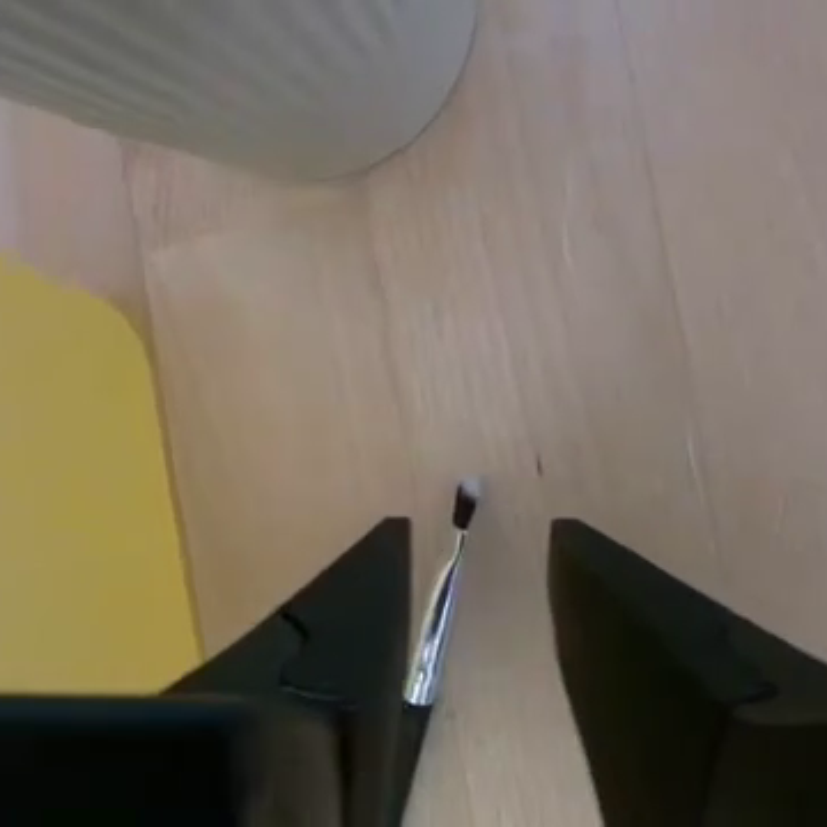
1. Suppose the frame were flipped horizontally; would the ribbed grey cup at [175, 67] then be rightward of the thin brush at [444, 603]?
yes
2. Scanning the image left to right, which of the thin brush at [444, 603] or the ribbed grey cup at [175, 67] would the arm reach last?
the thin brush
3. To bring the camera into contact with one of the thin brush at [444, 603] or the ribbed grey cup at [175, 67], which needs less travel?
the ribbed grey cup
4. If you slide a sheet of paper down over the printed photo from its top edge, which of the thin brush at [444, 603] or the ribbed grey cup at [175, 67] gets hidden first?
the ribbed grey cup
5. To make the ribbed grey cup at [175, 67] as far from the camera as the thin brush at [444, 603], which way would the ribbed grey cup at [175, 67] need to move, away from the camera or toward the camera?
away from the camera
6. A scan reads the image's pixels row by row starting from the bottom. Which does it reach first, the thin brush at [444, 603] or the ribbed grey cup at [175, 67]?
the thin brush
